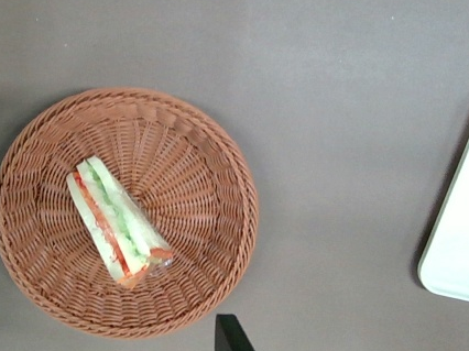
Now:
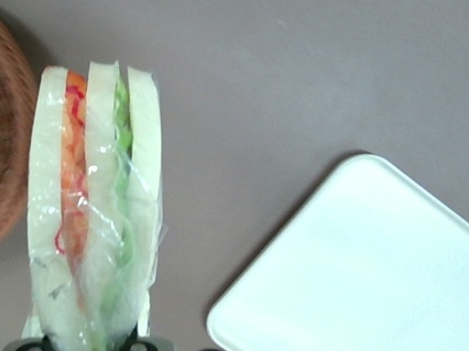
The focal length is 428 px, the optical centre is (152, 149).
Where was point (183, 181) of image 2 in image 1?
[357, 171]
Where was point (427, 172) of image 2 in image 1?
out of view
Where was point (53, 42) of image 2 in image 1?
[219, 105]
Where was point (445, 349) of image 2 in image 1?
out of view
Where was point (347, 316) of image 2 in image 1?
out of view
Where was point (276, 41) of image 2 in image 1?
[393, 33]
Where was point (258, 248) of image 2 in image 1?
[438, 201]
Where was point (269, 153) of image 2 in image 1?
[419, 122]
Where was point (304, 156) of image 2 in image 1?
[448, 113]
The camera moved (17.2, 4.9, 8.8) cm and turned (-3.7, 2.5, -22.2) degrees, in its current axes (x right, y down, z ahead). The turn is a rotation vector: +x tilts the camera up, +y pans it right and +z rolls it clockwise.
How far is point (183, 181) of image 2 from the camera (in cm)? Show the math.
Match in image 1: (357, 171)
Lens distortion: small
Without the rotation = (357, 171) rotated by (3.7, -2.5, 22.2) degrees = (316, 214)
Shift in x = 316 - 183 = 133 px
Pixels from centre = 316 - 152 = 164 px
Depth = (focal length * move right - pixels from centre * move ahead) / shift = (428 * 17.2 - 164 * 8.8) / 133 = (7361.6 - 1443.2) / 133 = 5918.4 / 133 = 44.5 cm
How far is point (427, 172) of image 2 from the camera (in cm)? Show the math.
Match in image 1: out of view, so can't triangulate
Depth ≈ 42.2 cm
